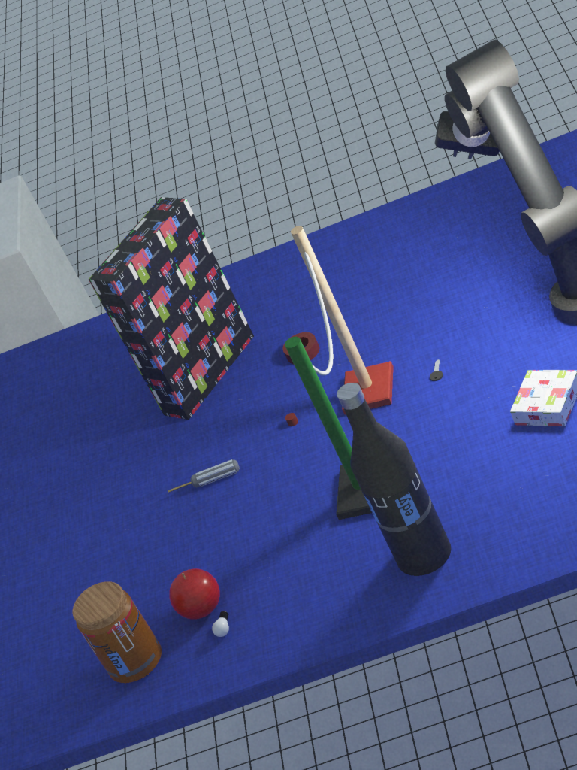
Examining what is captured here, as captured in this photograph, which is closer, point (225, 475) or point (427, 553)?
point (427, 553)

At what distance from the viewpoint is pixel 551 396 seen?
237.4 cm

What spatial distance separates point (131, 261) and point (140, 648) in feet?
1.961

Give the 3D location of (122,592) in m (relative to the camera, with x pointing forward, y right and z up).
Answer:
(2.245, -0.217, -0.272)

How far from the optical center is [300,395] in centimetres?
262.7

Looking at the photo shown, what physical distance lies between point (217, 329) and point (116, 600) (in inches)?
24.04

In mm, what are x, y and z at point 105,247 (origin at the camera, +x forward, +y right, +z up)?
(4603, -492, 369)

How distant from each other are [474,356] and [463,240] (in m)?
0.299

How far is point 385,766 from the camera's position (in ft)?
9.722

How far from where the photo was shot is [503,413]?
2426 mm

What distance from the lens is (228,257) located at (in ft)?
14.258

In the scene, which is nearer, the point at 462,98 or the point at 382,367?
the point at 462,98

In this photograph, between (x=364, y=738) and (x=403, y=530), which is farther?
(x=364, y=738)

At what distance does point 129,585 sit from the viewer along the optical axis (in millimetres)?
2445

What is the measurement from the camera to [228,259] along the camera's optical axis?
4342mm

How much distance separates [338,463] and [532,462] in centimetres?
29.7

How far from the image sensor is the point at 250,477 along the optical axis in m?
2.525
